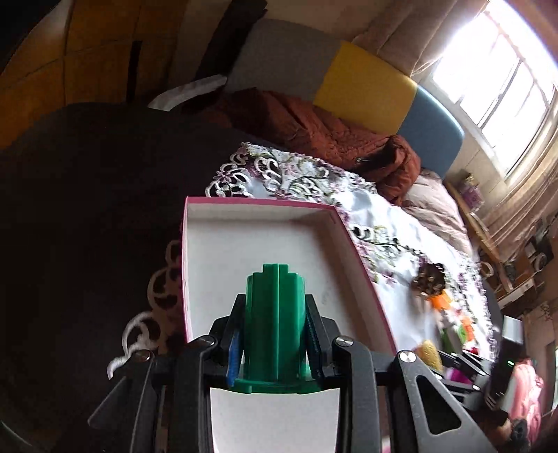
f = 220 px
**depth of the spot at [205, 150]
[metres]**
0.318 m

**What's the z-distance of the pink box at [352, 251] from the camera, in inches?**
9.7 in

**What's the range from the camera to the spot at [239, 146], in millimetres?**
352 mm

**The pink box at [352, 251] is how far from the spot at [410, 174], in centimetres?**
57.4 cm

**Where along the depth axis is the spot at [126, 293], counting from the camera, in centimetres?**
16.2 cm

